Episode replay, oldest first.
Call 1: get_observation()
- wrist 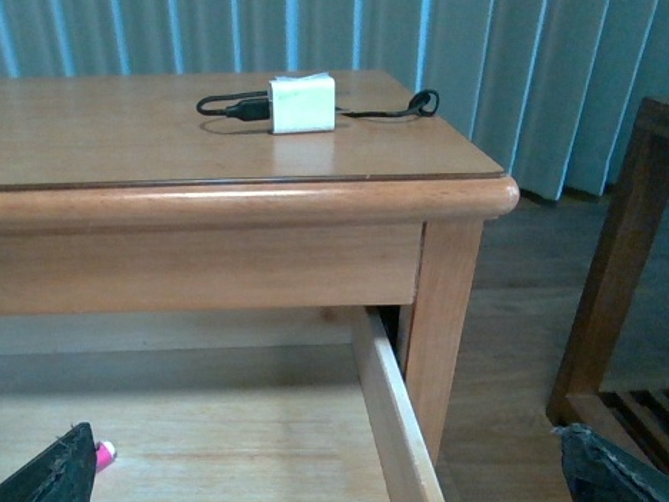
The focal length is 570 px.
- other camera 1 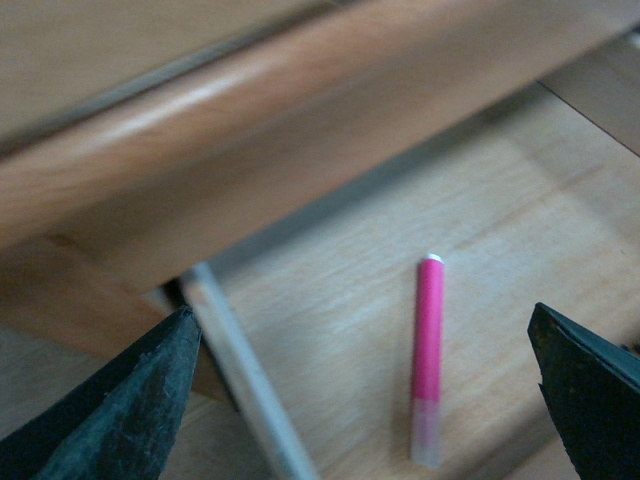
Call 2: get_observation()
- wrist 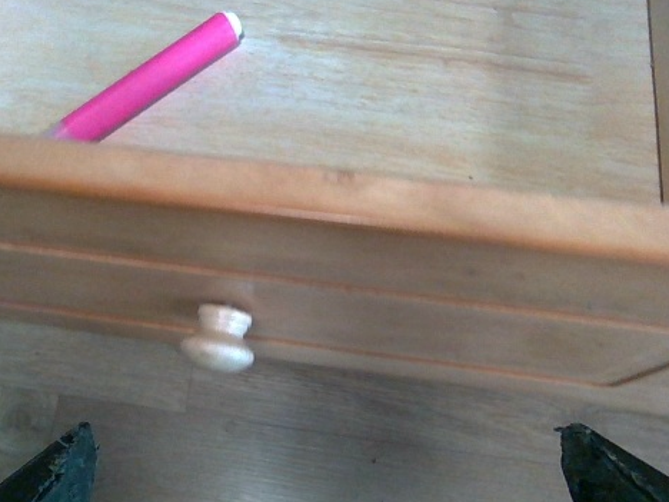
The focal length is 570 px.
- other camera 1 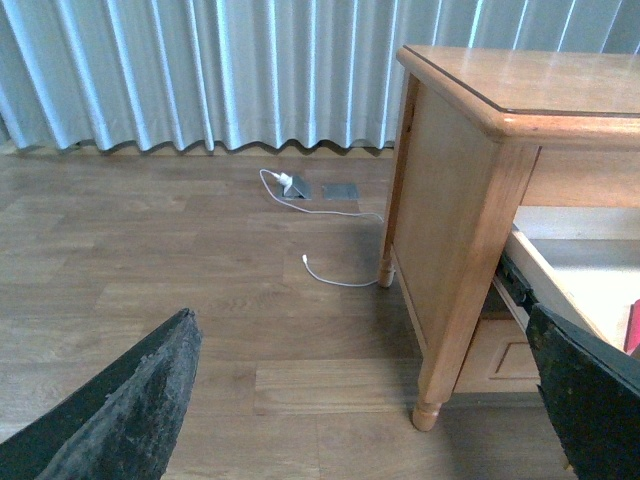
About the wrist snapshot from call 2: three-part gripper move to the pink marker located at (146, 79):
left 67 mm, then up 32 mm, then forward 203 mm
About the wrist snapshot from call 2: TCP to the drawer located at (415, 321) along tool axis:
76 mm
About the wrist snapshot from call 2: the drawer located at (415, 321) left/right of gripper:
right
